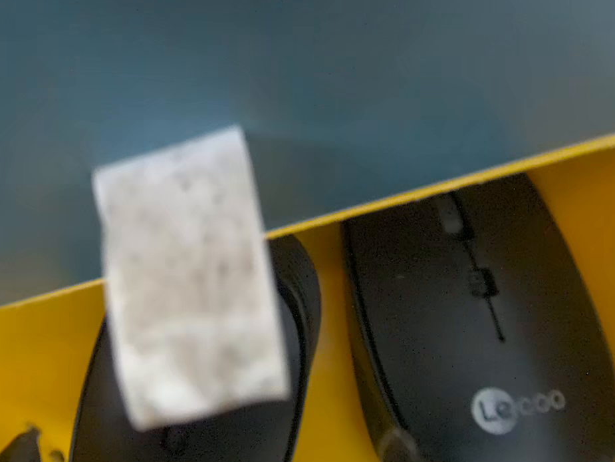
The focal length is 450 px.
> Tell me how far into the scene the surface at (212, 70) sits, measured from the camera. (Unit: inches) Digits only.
1.8
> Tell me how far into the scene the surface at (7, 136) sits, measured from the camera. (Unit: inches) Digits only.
1.7
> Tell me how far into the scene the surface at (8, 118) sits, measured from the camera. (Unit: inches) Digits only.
1.7
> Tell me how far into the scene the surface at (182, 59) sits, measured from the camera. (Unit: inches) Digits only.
1.7
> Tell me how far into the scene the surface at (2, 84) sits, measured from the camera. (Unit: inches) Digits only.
1.6
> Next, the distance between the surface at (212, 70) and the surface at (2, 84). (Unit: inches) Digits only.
0.8
